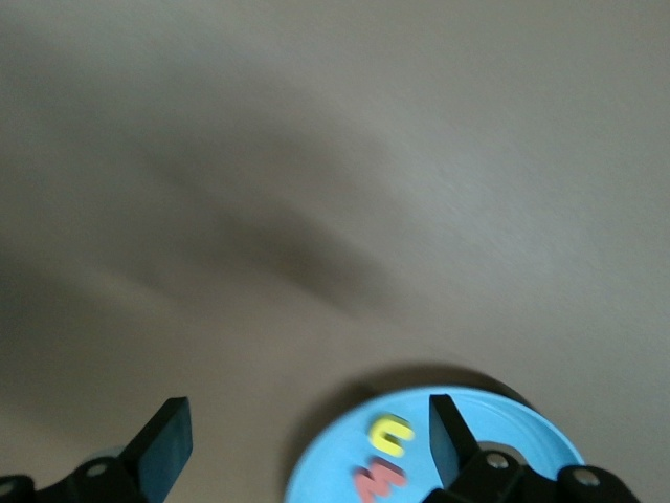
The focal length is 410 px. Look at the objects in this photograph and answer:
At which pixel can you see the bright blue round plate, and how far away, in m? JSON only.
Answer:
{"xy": [503, 436], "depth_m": 0.262}

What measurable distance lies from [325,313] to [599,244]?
0.557ft

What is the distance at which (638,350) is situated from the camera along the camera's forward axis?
0.828 feet

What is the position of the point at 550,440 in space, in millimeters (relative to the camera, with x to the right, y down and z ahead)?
(134, 118, 252)

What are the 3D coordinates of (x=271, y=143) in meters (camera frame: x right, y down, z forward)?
(-0.038, -0.063, 0.233)

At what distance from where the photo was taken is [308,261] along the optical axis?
0.247 metres

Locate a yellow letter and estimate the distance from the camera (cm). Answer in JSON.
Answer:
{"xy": [391, 434], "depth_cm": 26.6}

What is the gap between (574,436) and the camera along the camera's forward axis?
267 mm

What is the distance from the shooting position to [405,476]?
27.2 cm

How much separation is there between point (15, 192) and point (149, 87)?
0.351 ft

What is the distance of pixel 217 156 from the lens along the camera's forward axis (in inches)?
9.28

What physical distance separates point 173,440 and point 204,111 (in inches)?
6.87

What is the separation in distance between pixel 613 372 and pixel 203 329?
264 mm

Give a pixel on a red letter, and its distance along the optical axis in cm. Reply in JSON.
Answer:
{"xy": [380, 483], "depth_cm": 26.9}

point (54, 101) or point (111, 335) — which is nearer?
point (54, 101)

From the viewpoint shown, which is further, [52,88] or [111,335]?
[111,335]

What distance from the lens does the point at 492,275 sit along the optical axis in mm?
246

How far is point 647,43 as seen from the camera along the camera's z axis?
0.707ft

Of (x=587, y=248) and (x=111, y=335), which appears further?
(x=111, y=335)

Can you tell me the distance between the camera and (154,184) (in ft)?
0.789
